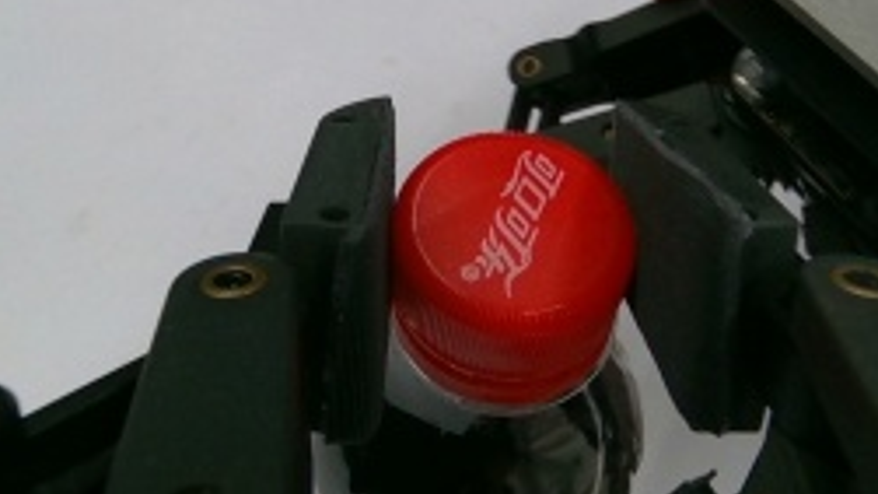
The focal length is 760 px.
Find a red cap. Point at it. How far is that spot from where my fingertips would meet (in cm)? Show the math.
Where the fingertips would meet: at (520, 201), depth ≈ 11.2 cm
Red cap: at (512, 243), depth ≈ 9.0 cm
Forward = object depth − fingertip depth = 9.0 − 11.2 = -2.2 cm
Right of the fingertips ≈ -0.3 cm
Down from the fingertips ≈ 0.4 cm
Straight-line distance = √(forward² + right² + down²) = √((-2.2)² + (-0.3)² + 0.4²) = 2.3 cm
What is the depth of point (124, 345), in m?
0.274
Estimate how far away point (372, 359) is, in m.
0.084
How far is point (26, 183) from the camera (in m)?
0.309
